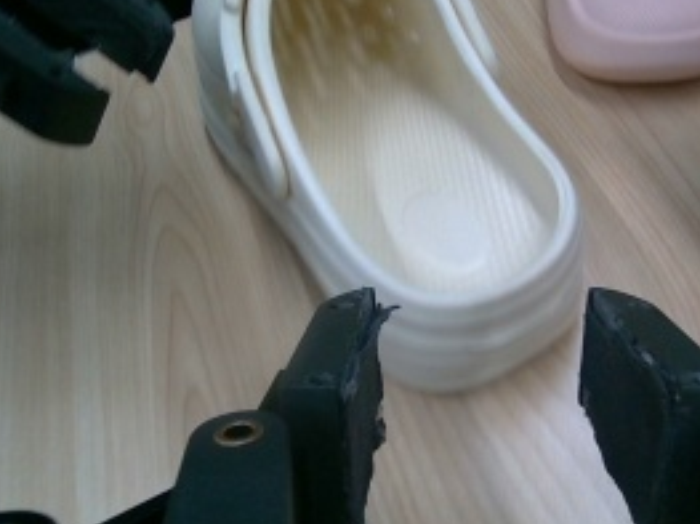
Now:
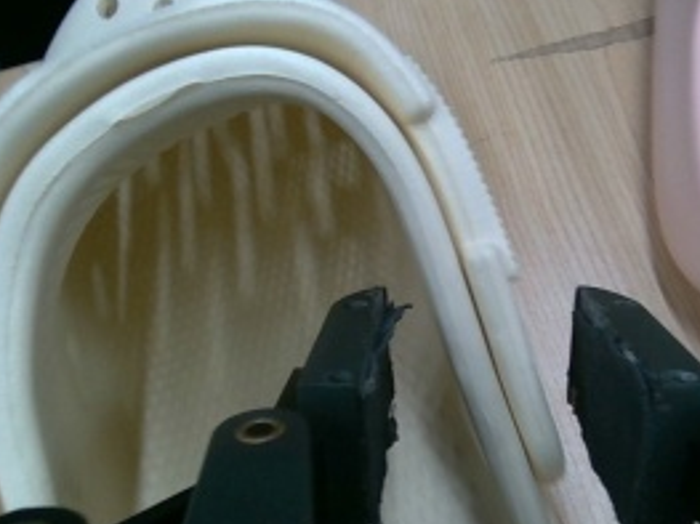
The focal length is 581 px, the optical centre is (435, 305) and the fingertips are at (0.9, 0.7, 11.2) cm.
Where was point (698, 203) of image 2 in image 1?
[565, 8]
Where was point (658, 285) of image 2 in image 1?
[559, 77]
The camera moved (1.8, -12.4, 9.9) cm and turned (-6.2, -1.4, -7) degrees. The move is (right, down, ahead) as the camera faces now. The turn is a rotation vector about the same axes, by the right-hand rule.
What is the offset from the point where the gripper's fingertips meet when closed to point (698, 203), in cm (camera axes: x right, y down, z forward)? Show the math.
In image 1: (565, 8)
Lens distortion: small
With the camera's turn undone = (565, 8) rotated by (6.2, 1.4, 7) degrees = (631, -58)
Parallax in y = -58 − 203 = -261 px
Pixels from centre = -58 − 305 = -363 px
Depth = (focal length × move down − pixels from centre × move ahead) / parallax = (581 × (-12.4) − (-363) × 9.9) / (-261) = (-7204.4 − (-3593.7)) / (-261) = -3610.7 / (-261) = 13.8 cm
Right of the camera = (x − centre x) × depth / focal length = (698 − 435) × 13.8 / 581 = 6.2 cm
Down from the camera = (y − centre y) × depth / focal length = (203 − 305) × 13.8 / 581 = -2.4 cm
Offset = (right, down, depth) − fingertips = (6.2, -2.4, 13.8) − (0.9, 0.7, 11.2) = (5.3, -3.1, 2.6) cm
Between the fingers? no
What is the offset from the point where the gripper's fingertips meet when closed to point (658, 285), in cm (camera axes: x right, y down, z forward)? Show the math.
In image 1: (559, 77)
Lens distortion: small
With the camera's turn undone = (559, 77) rotated by (6.2, 1.4, 7) degrees = (613, 18)
Parallax in y = 18 − 285 = -267 px
Pixels from centre = 18 − 305 = -287 px
Depth = (focal length × move down − pixels from centre × move ahead) / parallax = (581 × (-12.4) − (-287) × 9.9) / (-267) = (-7204.4 − (-2841.3)) / (-267) = -4363.1 / (-267) = 16.3 cm
Right of the camera = (x − centre x) × depth / focal length = (658 − 435) × 16.3 / 581 = 6.3 cm
Down from the camera = (y − centre y) × depth / focal length = (285 − 305) × 16.3 / 581 = -0.6 cm
Offset = (right, down, depth) − fingertips = (6.3, -0.6, 16.3) − (0.9, 0.7, 11.2) = (5.4, -1.3, 5.1) cm
Between the fingers? no
